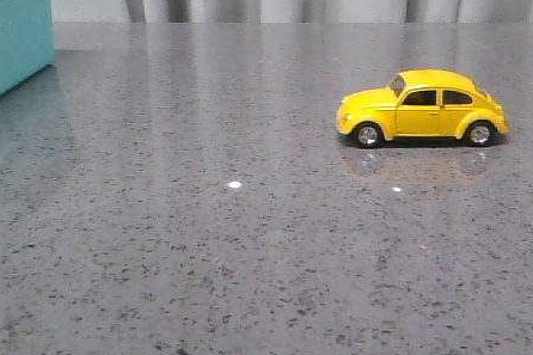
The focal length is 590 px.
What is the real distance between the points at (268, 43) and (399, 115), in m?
0.442
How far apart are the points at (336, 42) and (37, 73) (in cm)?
41.2
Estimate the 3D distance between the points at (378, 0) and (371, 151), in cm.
43.7
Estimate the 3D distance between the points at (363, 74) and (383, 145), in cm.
44.0
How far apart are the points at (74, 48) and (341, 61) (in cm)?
35.0
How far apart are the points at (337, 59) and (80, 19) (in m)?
0.338
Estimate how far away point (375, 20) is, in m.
0.750
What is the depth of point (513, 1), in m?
0.779
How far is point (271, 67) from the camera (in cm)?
77.8
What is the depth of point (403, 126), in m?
0.356
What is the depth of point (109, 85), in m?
0.774
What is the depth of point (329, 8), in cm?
79.1
